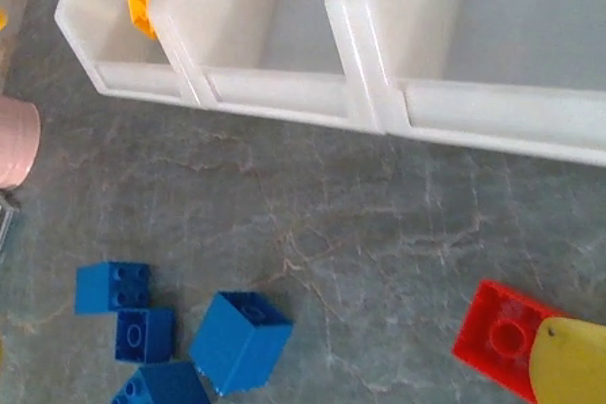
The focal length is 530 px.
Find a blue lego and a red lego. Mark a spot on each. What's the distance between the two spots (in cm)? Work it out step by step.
Blue lego: at (242, 335), depth ≈ 25.8 cm
Red lego: at (501, 322), depth ≈ 19.4 cm
Gap across the image ≈ 10.2 cm
Depth gap = 25.8 - 19.4 = 6.4 cm
Straight-line distance = √(gap across the image² + depth gap²) = √(10.2² + 6.4²) = 12.0 cm
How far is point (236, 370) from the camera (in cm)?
25.8
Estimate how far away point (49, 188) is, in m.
0.47
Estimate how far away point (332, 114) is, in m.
0.25
